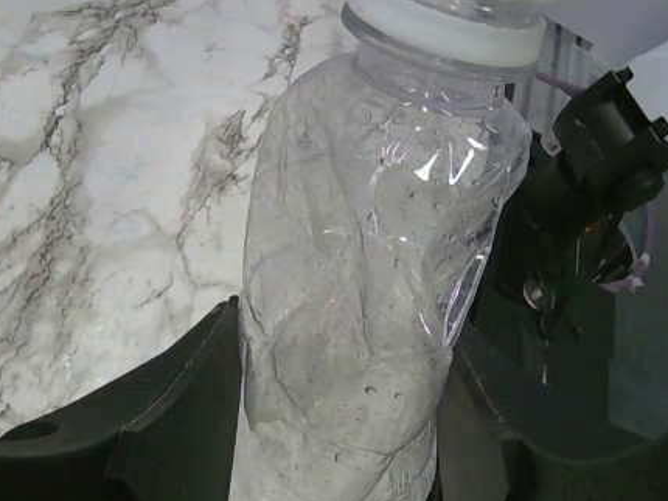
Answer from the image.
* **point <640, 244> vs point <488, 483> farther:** point <640, 244>
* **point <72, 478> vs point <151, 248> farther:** point <151, 248>
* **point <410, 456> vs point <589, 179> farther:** point <589, 179>
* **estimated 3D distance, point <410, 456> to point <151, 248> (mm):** 306
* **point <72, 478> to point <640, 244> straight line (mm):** 605
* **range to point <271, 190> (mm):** 114
